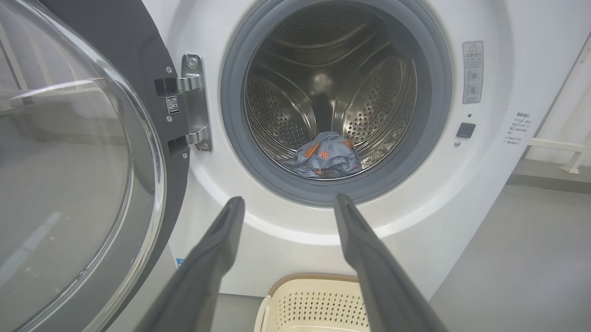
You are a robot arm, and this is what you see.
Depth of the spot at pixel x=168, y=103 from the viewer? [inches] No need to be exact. About 11 inches from the camera.
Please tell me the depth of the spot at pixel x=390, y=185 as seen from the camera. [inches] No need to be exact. It's 15 inches away.
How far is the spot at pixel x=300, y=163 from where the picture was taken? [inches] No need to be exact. The spot at pixel x=300, y=163 sits about 18 inches away.
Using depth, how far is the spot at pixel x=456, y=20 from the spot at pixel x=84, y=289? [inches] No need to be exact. They're about 20 inches apart.
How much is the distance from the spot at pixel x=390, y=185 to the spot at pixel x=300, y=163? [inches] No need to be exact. ~7 inches
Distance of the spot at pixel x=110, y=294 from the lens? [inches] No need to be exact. Somewhere near 8 inches.
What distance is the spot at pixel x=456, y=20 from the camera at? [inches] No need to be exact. Looks like 11 inches.
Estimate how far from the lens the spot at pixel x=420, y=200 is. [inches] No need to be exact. I'd say 16 inches.
